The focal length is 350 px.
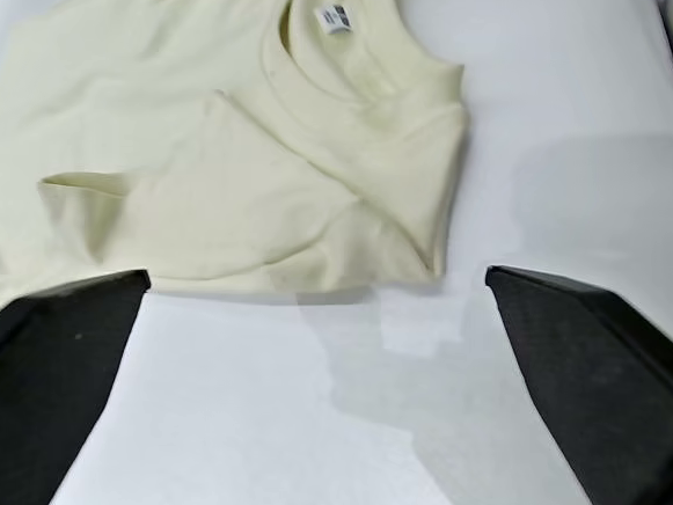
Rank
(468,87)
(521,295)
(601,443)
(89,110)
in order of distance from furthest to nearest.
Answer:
(89,110), (468,87), (521,295), (601,443)

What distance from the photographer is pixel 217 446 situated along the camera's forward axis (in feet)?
0.566

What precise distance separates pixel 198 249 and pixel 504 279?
174mm

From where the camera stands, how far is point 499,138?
0.164 m

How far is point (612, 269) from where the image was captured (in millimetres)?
132

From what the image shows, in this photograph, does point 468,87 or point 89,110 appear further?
point 89,110

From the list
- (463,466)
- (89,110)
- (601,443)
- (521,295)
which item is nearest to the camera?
(601,443)

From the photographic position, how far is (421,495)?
13.4 cm

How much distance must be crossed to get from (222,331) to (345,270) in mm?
82

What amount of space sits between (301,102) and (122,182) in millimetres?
144

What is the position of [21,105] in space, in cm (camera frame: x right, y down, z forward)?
(-32.2, -14.9, 36.5)

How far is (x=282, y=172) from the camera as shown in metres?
0.197

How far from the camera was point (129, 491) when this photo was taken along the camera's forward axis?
0.184m

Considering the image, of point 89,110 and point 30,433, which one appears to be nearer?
point 30,433

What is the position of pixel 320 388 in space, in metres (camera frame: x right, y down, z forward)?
(-0.008, 0.064, 0.162)

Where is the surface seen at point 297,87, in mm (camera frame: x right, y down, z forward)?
(-23, -96, 211)

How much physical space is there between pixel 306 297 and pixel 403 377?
0.062 metres

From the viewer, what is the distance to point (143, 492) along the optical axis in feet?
0.592

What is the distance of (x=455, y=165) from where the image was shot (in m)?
0.163

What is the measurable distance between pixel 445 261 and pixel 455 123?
6.4 centimetres

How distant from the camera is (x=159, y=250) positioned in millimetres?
223

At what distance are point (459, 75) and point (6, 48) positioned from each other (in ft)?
1.806

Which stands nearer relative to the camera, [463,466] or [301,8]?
[463,466]
